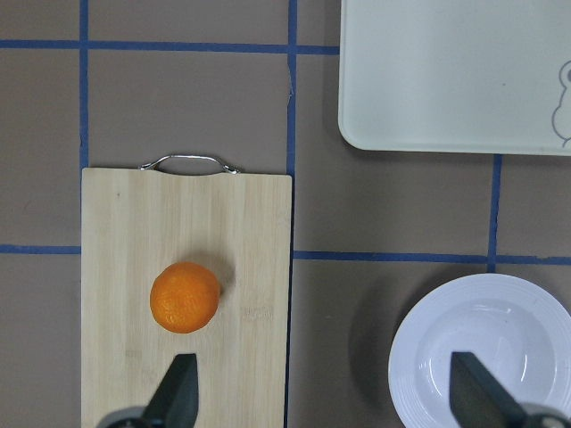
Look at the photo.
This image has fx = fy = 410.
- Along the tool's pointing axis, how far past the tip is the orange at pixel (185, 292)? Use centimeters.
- 25.1 centimeters
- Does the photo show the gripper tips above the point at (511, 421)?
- yes
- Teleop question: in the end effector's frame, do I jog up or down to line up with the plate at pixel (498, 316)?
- down
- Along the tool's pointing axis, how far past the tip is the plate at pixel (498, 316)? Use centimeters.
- 31.7 centimeters
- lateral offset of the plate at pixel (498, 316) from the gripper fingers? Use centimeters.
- 23.2 centimeters to the right
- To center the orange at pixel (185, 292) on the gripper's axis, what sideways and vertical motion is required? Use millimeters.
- 118 millimeters to the left, 48 millimeters down
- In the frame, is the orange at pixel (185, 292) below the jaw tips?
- no
